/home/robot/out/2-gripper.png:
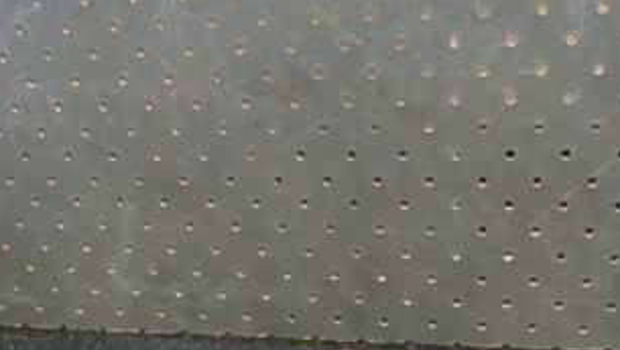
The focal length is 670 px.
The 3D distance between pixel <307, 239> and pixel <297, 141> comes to 5.1 centimetres.
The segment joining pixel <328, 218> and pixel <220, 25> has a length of 10.5 centimetres.
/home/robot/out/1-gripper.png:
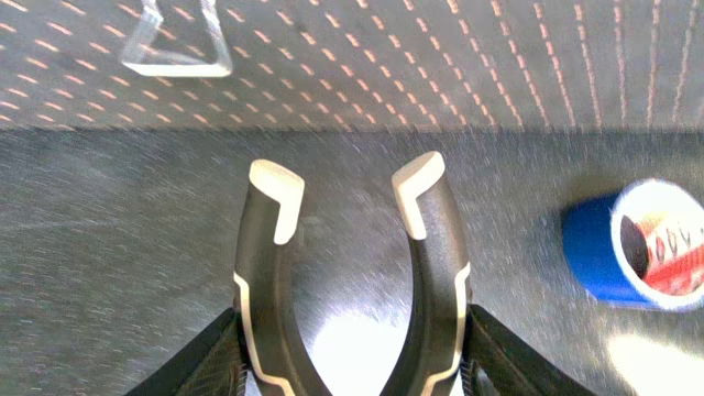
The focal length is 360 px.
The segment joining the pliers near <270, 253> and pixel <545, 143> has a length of 30.7 centimetres.
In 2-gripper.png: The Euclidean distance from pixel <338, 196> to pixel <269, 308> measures 7.7 centimetres.
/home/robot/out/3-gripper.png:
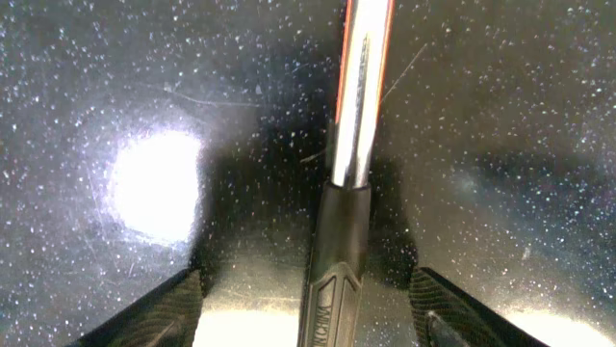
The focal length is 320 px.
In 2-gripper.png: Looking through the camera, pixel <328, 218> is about 34.1 centimetres away.
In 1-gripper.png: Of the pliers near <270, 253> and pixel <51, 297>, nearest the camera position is the pliers near <270, 253>.
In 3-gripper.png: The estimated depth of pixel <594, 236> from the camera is 9.8 centimetres.
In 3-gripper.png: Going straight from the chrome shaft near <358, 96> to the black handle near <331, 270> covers 4.8 centimetres.
